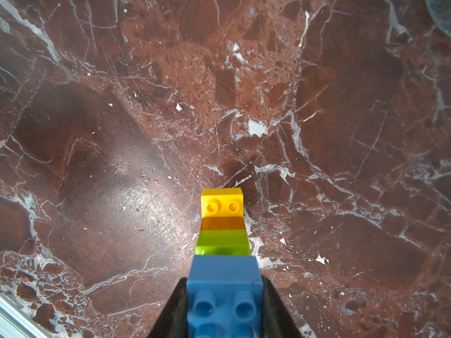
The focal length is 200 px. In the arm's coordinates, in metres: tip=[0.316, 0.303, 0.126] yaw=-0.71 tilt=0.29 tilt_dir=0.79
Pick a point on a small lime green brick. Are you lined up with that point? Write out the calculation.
Small lime green brick: at (218, 242)
Going straight down, the gripper lands at: (224, 286)
Error right in the image: about -0.004 m
Error up in the image: about 0.007 m
Image right, in the arm's axes = (cos(yaw), sin(yaw)) = (cos(-0.71), sin(-0.71)) = (0.758, -0.652)
Image up, in the arm's axes = (-sin(yaw), cos(yaw)) = (0.652, 0.758)
Move = error right * image right + error up * image up = -0.004 * (0.758, -0.652) + 0.007 * (0.652, 0.758) = (0.002, 0.008) m
New position = tip + move = (0.316, 0.303) + (0.002, 0.008) = (0.318, 0.311) m
Distance to move = sqrt(0.002^2 + 0.008^2) = 0.008 m
Lined up (within 0.02 m)? 0.008 < 0.02, so yes
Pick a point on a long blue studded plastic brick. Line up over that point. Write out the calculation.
Long blue studded plastic brick: at (224, 284)
Going straight down, the gripper lands at: (224, 286)
Error right in the image: about -0.001 m
Error up in the image: about 0.010 m
Image right, in the arm's axes = (cos(yaw), sin(yaw)) = (cos(-0.71), sin(-0.71)) = (0.758, -0.652)
Image up, in the arm's axes = (-sin(yaw), cos(yaw)) = (0.652, 0.758)
Move = error right * image right + error up * image up = -0.001 * (0.758, -0.652) + 0.010 * (0.652, 0.758) = (0.006, 0.008) m
New position = tip + move = (0.316, 0.303) + (0.006, 0.008) = (0.322, 0.311) m
Distance to move = sqrt(0.006^2 + 0.008^2) = 0.010 m
Lined up already (within 0.02 m)? 0.010 < 0.02, so yes
